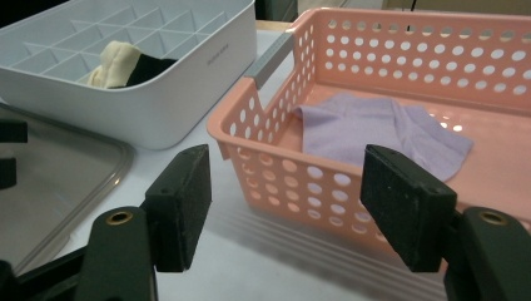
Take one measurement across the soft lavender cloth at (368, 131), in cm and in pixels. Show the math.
Real size ≈ 14.2 cm
Edge pixels: (303, 120), (469, 148)
Apparent size = sqrt((469 - 303)^2 + (148 - 120)^2) = 168 px
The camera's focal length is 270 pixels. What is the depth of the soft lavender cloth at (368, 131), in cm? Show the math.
Depth = focal length * real size / apparent size = 270 * 14.2 / 168 = 22.8 cm
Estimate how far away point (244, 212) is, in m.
0.22
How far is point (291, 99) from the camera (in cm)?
26.9
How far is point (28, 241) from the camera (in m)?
0.22
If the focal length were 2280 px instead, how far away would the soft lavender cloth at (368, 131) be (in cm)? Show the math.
Depth = focal length * real size / apparent size = 2280 * 14.2 / 168 = 192.7 cm
